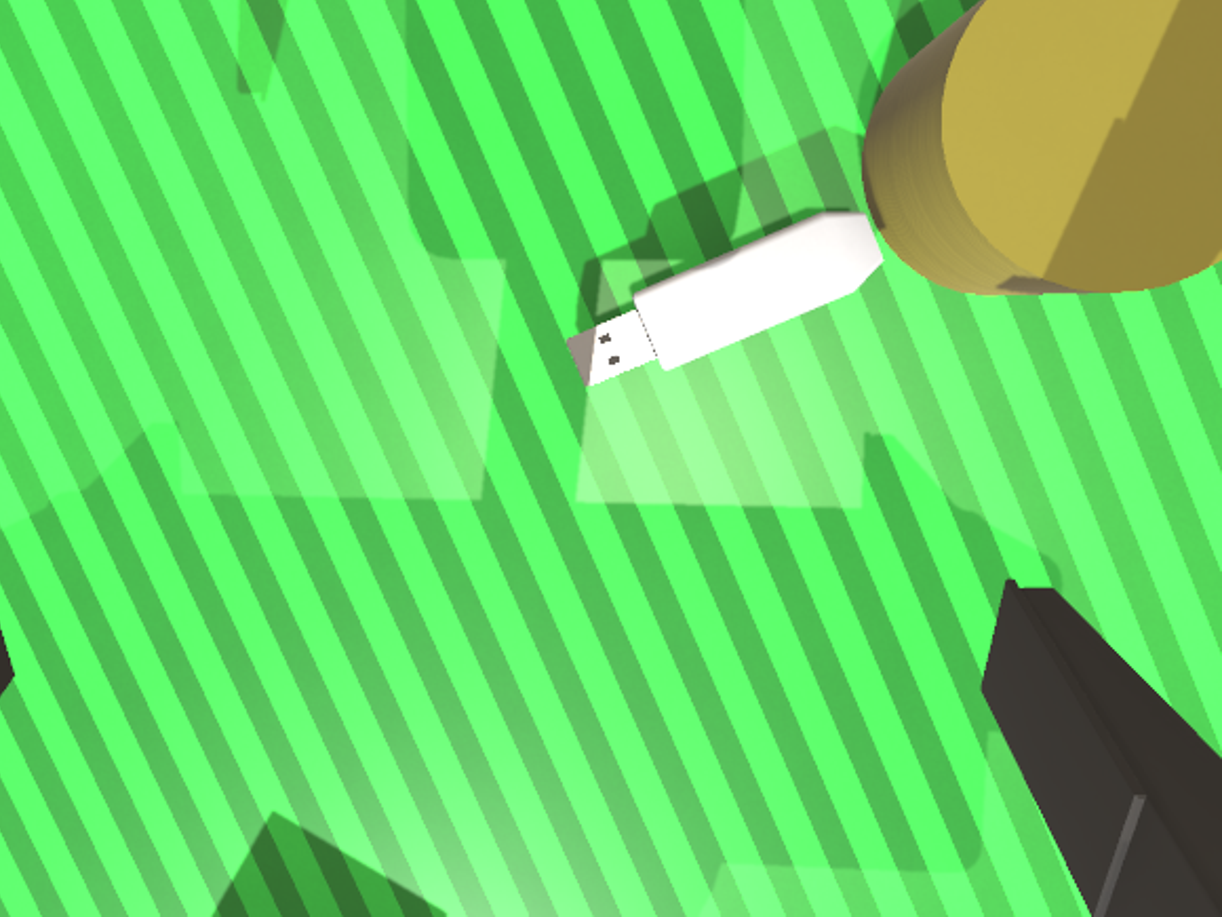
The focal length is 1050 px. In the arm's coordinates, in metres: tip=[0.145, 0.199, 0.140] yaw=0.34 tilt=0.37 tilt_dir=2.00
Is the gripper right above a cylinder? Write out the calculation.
Cylinder: at (1062, 127)
Going straight down, the gripper lands at: (532, 520)
Offset right in the picture ≈ 0.066 m
Offset up in the picture ≈ 0.056 m
Picture right, in the arm's axes = (cos(yaw), sin(yaw)) = (cos(0.34), sin(0.34)) = (0.943, 0.333)
Picture up, in the arm's axes = (-sin(yaw), cos(yaw)) = (-0.333, 0.943)
Move = offset right × picture right + offset up × picture up = 0.066 × (0.943, 0.333) + 0.056 × (-0.333, 0.943) = (0.044, 0.075) m
Target = tip + move = (0.145, 0.199) + (0.044, 0.075) = (0.189, 0.274) m
Distance to move = √(0.044² + 0.075²) = 0.087 m
Lined up (within 0.02 m)? 0.087 ≥ 0.02, so no
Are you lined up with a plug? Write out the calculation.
Plug: at (734, 296)
Going straight down, the gripper lands at: (532, 520)
Offset right in the picture ≈ 0.031 m
Offset up in the picture ≈ 0.037 m
Picture right, in the arm's axes = (cos(yaw), sin(yaw)) = (cos(0.34), sin(0.34)) = (0.943, 0.333)
Picture up, in the arm's axes = (-sin(yaw), cos(yaw)) = (-0.333, 0.943)
Move = offset right × picture right + offset up × picture up = 0.031 × (0.943, 0.333) + 0.037 × (-0.333, 0.943) = (0.017, 0.045) m
Target = tip + move = (0.145, 0.199) + (0.017, 0.045) = (0.162, 0.244) m
Distance to move = √(0.017² + 0.045²) = 0.048 m
Lined up (within 0.02 m)? 0.048 ≥ 0.02, so no
